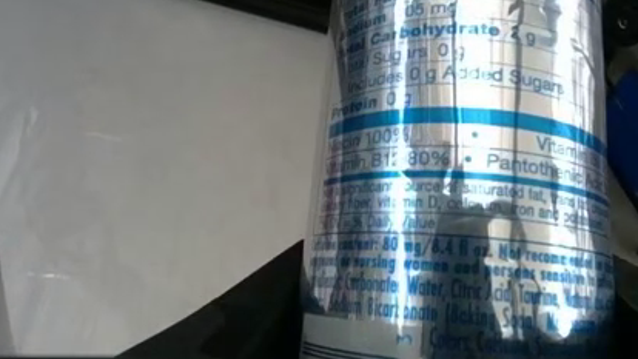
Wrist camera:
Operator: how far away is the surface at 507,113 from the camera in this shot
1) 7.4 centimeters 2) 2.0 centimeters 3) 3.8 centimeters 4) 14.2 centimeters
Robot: 1
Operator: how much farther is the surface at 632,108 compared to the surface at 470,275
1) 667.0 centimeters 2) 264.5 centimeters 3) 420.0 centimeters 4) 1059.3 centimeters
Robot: 2
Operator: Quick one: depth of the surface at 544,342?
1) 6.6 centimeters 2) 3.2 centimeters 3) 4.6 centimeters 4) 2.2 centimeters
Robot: 1
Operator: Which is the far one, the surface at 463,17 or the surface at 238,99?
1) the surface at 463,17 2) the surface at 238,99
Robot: 2
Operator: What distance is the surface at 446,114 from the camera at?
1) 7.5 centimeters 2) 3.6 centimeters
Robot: 1
